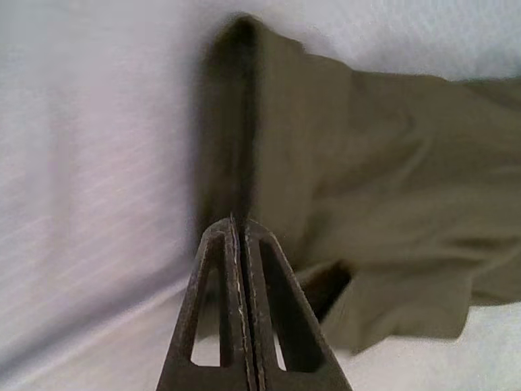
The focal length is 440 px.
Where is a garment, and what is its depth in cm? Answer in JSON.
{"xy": [424, 177], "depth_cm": 24.1}
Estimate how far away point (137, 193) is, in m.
0.20
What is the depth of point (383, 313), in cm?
25.5
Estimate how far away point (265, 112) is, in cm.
18.9
